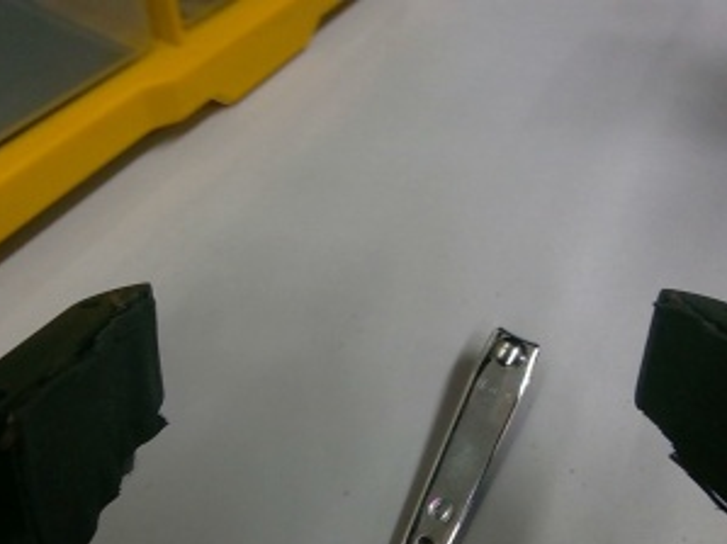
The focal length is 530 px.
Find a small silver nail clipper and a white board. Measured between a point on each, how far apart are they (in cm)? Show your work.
Small silver nail clipper: at (468, 457), depth ~ 11.1 cm
White board: at (514, 156), depth ~ 18.1 cm
Difference in the image plane ~ 8.8 cm
Depth difference = 18.1 - 11.1 = 7.0 cm
Total distance = sqrt(difference in the image plane**2 + depth difference**2) = sqrt(8.8**2 + 7.0**2) = 11.2 cm
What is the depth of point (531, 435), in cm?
12.3
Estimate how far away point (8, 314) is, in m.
0.132
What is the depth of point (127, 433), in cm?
7.8
